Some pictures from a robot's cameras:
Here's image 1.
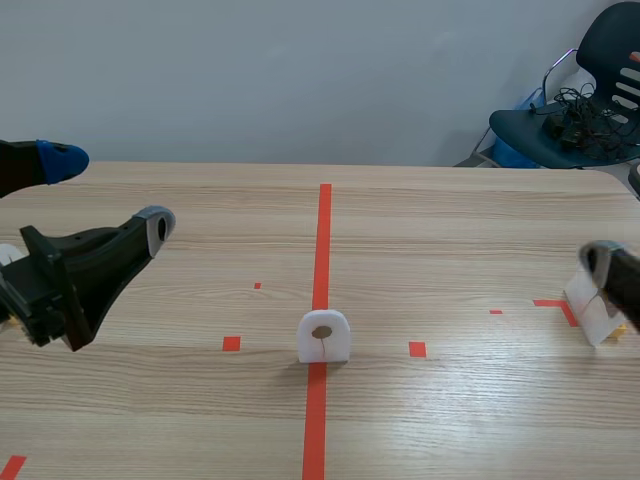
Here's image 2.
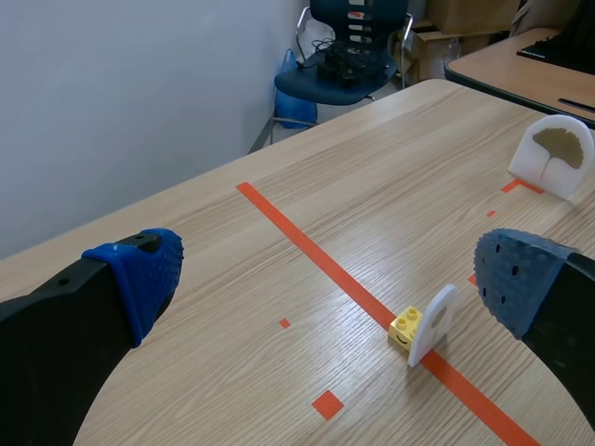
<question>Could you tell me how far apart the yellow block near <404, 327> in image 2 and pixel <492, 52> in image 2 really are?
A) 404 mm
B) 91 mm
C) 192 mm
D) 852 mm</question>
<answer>D) 852 mm</answer>
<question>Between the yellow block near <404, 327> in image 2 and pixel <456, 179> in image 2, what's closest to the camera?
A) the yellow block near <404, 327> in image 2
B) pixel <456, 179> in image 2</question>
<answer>A) the yellow block near <404, 327> in image 2</answer>
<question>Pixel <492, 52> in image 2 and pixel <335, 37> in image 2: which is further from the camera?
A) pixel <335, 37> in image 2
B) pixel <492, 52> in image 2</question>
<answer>A) pixel <335, 37> in image 2</answer>
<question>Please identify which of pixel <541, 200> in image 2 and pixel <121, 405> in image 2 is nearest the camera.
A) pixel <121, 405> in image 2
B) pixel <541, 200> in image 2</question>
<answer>A) pixel <121, 405> in image 2</answer>
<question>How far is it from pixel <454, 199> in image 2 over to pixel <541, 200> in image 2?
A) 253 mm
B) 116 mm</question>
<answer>B) 116 mm</answer>
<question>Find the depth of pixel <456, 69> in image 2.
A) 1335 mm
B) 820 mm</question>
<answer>B) 820 mm</answer>
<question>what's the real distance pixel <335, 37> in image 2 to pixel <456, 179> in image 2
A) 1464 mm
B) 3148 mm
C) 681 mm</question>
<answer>A) 1464 mm</answer>
